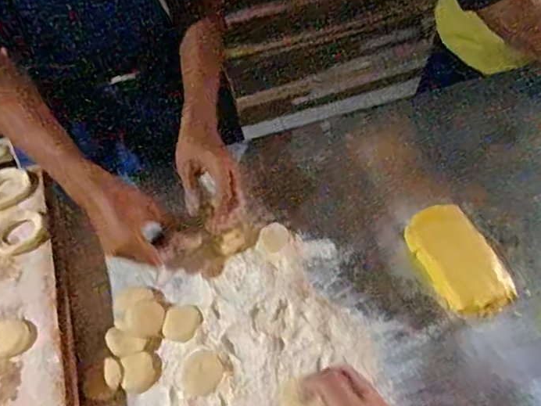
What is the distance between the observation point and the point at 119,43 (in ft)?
2.304

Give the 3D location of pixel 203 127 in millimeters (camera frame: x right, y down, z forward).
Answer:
(-89, -101, 678)

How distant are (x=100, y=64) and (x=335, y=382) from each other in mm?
522

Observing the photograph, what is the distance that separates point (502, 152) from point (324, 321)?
0.344m

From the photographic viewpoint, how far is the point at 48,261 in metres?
0.622

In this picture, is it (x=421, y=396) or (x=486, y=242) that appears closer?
(x=421, y=396)

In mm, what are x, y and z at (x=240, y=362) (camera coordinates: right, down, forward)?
(-34, 182, 580)

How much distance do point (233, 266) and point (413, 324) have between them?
0.774ft

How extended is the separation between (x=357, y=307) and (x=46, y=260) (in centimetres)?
38.2

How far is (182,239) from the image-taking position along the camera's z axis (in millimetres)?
656

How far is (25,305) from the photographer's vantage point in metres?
0.588

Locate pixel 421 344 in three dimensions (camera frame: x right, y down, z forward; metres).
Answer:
(0.177, 0.165, 0.585)

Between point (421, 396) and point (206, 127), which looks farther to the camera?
point (206, 127)

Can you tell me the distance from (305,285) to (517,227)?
11.60 inches

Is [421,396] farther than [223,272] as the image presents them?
No

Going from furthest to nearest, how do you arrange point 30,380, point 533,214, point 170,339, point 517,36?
point 517,36
point 533,214
point 170,339
point 30,380

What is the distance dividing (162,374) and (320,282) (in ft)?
0.714

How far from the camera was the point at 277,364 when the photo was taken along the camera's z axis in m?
0.582

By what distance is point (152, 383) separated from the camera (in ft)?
1.899

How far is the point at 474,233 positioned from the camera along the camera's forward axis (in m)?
0.648

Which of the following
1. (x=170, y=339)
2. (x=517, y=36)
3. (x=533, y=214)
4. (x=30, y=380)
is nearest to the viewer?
(x=30, y=380)

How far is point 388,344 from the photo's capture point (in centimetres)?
58.7

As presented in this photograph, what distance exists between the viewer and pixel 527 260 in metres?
0.627
